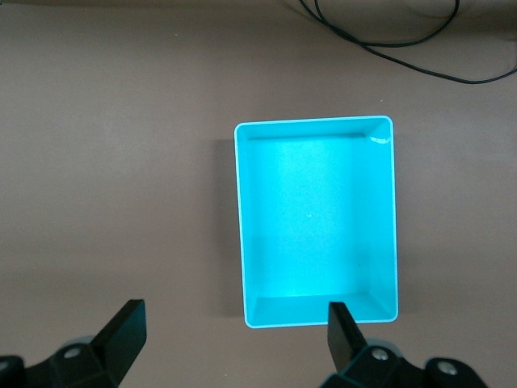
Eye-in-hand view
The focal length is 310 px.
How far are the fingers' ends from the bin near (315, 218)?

0.426 meters

